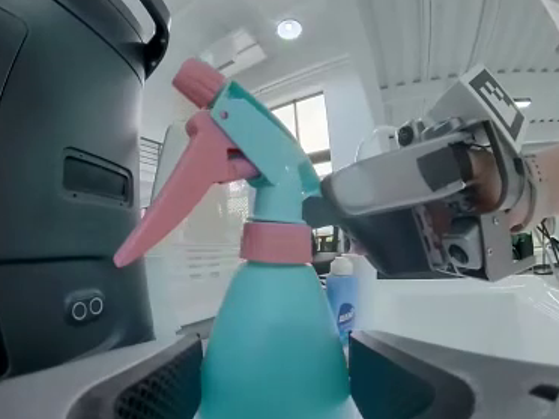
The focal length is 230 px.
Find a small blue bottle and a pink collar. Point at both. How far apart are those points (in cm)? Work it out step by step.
Small blue bottle: at (343, 296), depth ≈ 26.1 cm
Pink collar: at (275, 242), depth ≈ 8.3 cm
Difference across the image ≈ 11.7 cm
Depth difference = 26.1 - 8.3 = 17.8 cm
Straight-line distance = √(difference across the image² + depth difference²) = √(11.7² + 17.8²) = 21.3 cm
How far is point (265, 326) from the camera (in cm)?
7.3
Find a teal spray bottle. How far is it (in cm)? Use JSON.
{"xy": [275, 401], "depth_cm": 6.4}
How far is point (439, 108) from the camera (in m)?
0.138
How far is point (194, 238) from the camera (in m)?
0.577
